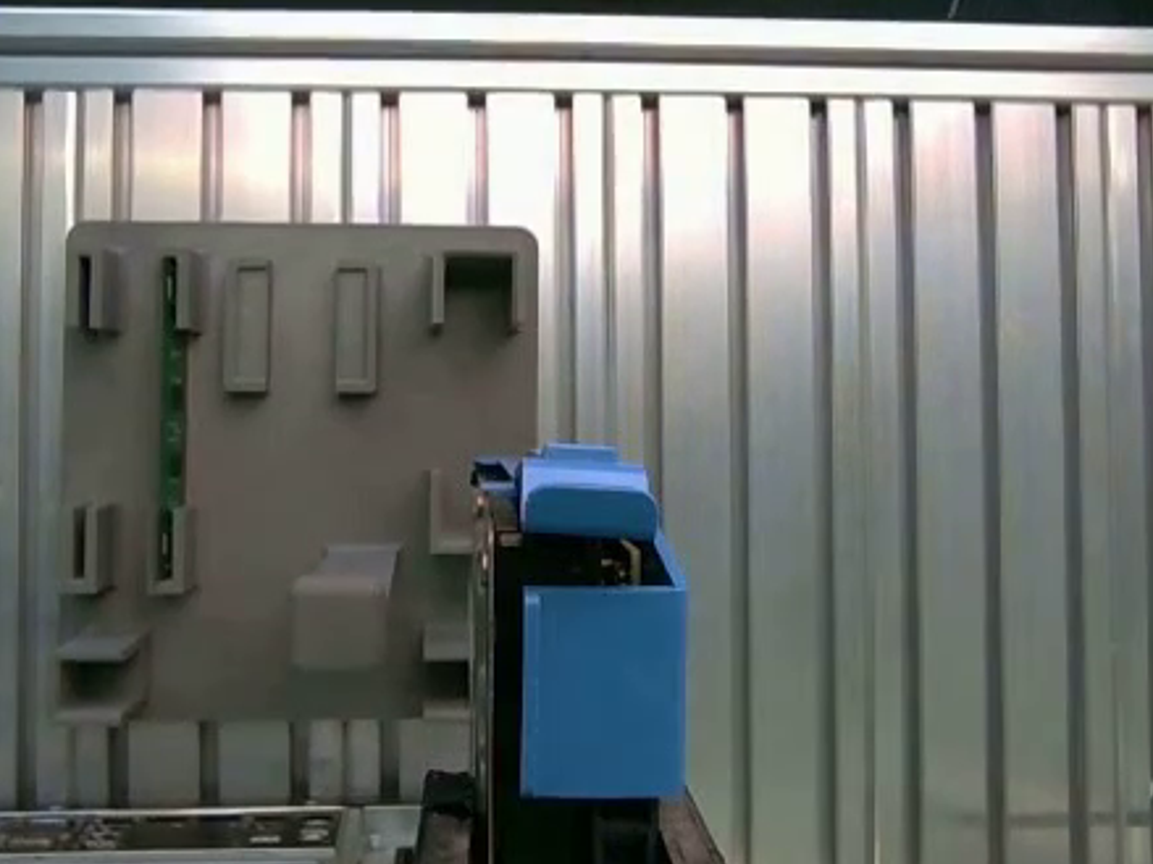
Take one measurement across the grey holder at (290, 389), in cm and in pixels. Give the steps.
True size ≈ 21.4 cm
Opposite edges: (295, 717), (301, 226)
Size in pixels = sqrt((301 - 295)^2 + (717 - 226)^2) = 491 px
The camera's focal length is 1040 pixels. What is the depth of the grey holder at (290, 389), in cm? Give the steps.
Distance from the camera = focal length * true size / size in pixels = 1040 * 21.4 / 491 = 45.3 cm
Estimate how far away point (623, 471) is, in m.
0.133
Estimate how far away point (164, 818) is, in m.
0.434
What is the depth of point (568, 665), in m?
0.120
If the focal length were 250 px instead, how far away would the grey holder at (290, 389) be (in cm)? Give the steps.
Distance from the camera = focal length * true size / size in pixels = 250 * 21.4 / 491 = 10.9 cm
